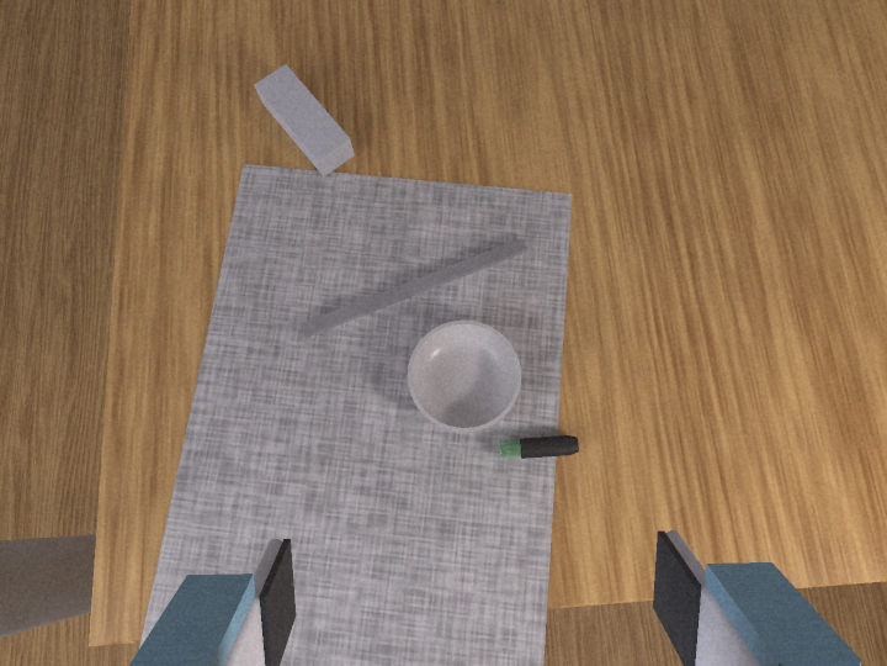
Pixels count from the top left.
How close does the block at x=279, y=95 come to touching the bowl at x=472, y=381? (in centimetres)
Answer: 16.6 centimetres.
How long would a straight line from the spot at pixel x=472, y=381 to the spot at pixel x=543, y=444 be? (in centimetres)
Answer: 7.0 centimetres.
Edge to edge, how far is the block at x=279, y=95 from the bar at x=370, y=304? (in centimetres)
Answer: 11.6 centimetres.
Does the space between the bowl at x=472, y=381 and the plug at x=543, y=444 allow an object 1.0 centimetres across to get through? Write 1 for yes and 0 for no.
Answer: 1
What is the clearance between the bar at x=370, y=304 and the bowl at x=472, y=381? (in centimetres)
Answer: 3.9 centimetres.
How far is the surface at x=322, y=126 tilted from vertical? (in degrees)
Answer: 90°.
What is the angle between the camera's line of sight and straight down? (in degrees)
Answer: 16°.
